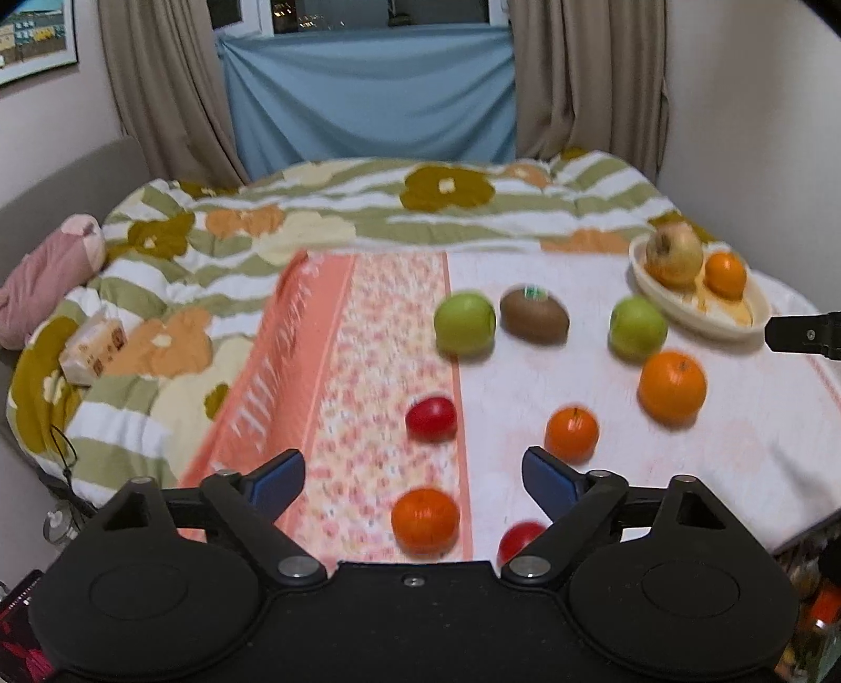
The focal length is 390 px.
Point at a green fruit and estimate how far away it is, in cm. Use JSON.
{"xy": [465, 319], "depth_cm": 30.5}
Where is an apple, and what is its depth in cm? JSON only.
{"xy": [673, 250], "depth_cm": 35.7}
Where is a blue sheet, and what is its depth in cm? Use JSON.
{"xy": [416, 91], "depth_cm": 127.6}
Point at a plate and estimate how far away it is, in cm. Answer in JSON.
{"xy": [714, 323], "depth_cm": 30.1}
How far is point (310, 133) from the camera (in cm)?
136.6
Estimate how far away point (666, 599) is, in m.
0.045
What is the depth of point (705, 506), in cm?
7.3
